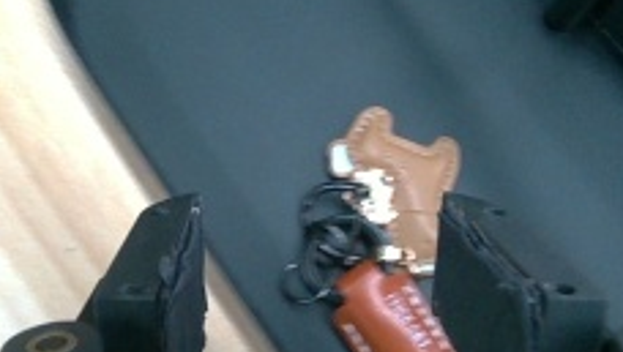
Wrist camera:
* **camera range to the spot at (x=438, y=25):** 8.3 inches
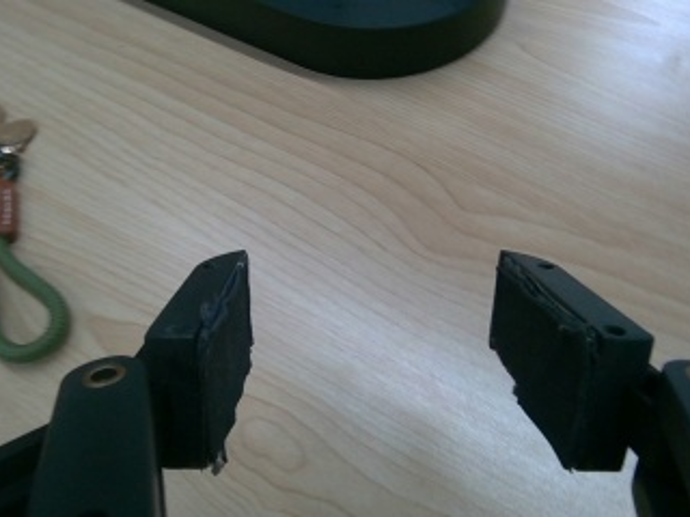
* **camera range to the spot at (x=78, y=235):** 8.0 inches
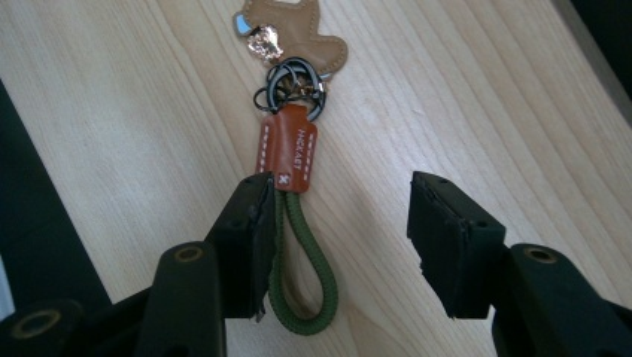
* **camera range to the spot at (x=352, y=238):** 6.0 inches
